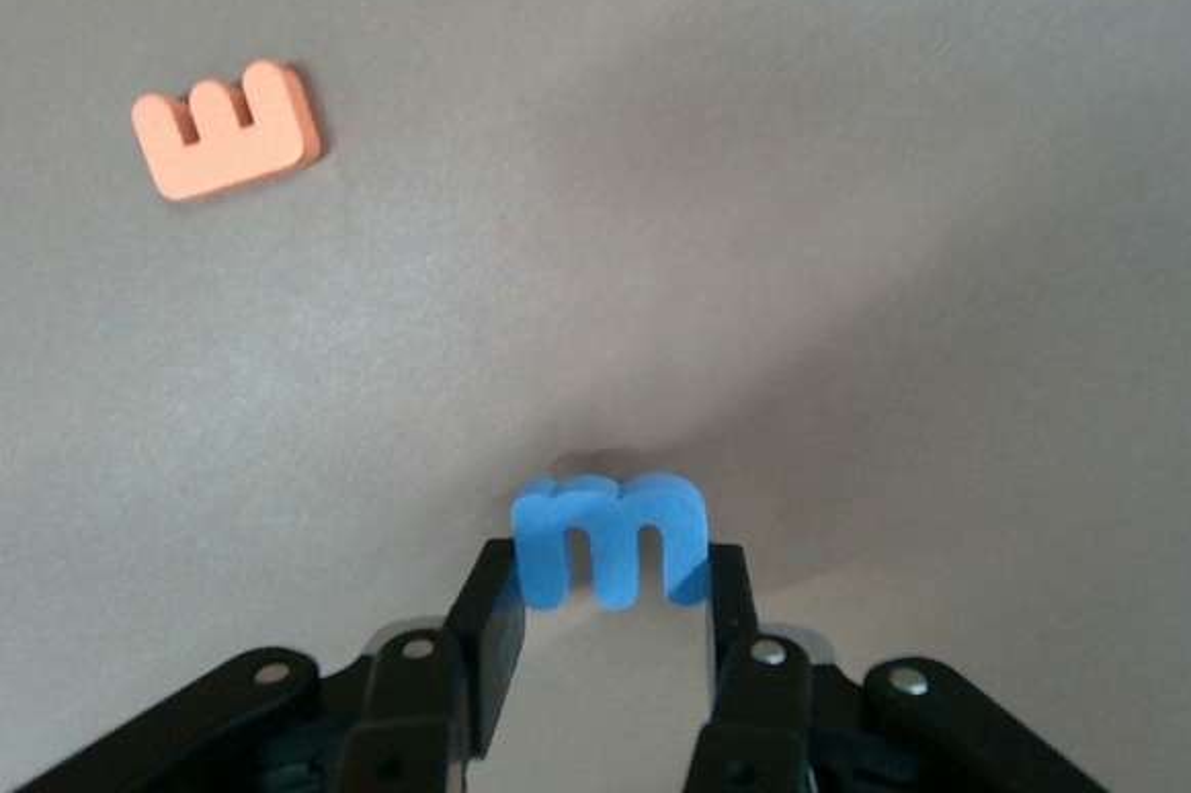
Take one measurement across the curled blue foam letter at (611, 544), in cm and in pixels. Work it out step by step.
Physical size ≈ 2.4 cm
Edges: (609, 479), (613, 606)
Apparent size = √((613 − 609)² + (606 − 479)²) = 127 px
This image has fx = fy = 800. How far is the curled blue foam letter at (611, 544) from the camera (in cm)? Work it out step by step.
Depth = focal length × physical size / apparent size = 800 × 2.4 / 127 = 15.1 cm
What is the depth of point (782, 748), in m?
0.089
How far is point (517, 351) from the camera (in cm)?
16.6
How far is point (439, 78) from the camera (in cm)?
15.8
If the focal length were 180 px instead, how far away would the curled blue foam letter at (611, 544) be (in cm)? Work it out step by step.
Depth = focal length × physical size / apparent size = 180 × 2.4 / 127 = 3.4 cm
